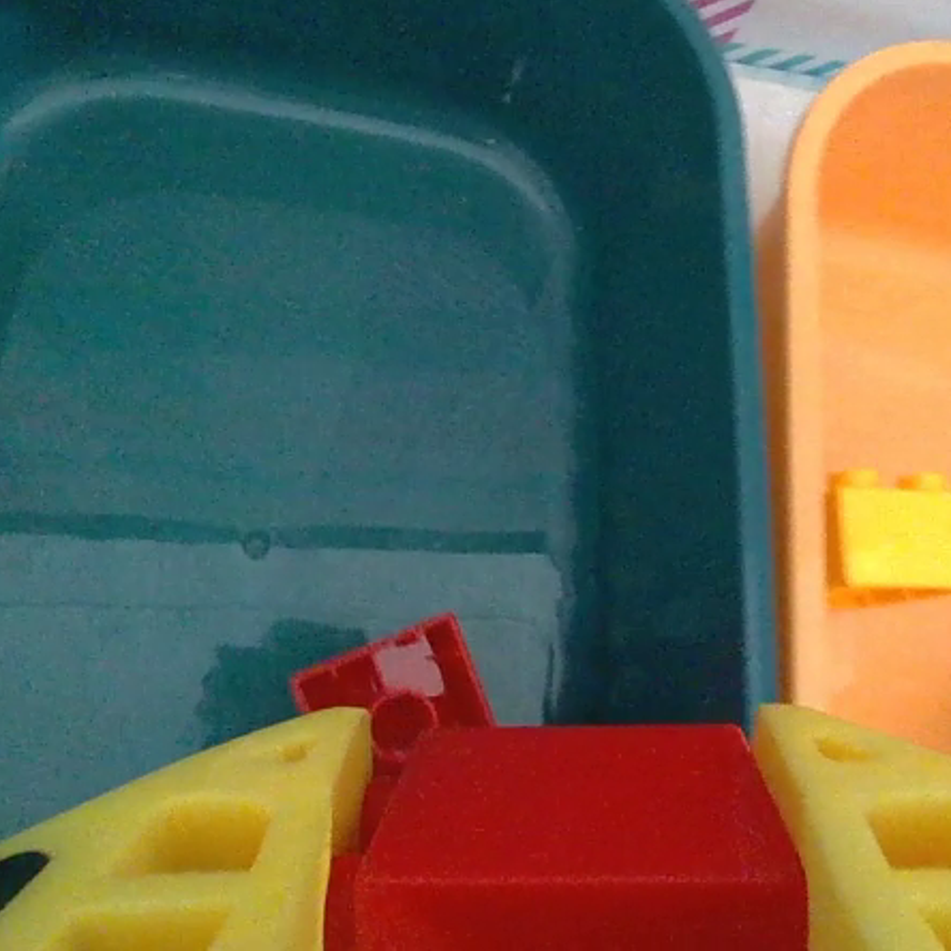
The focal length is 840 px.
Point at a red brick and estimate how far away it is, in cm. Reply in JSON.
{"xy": [570, 855], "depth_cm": 6.2}
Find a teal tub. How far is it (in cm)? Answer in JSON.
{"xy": [270, 350], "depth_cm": 18.5}
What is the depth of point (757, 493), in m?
0.137
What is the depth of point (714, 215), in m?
0.154
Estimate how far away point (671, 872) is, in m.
0.061
